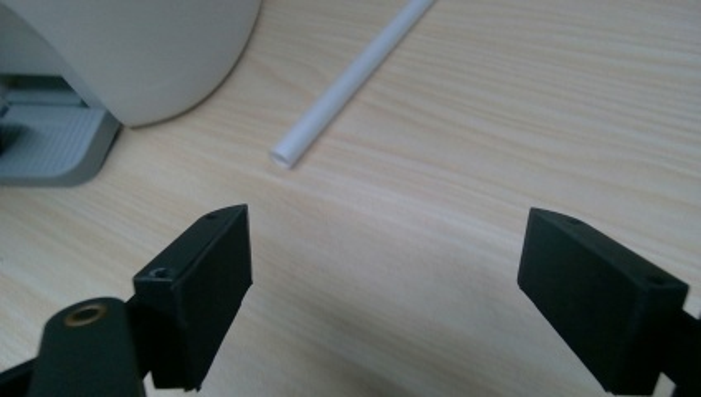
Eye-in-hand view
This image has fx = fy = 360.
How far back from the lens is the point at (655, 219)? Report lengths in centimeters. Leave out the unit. 14.6
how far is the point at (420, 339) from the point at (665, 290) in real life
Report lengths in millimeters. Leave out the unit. 77
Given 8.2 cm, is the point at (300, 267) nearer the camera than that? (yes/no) no
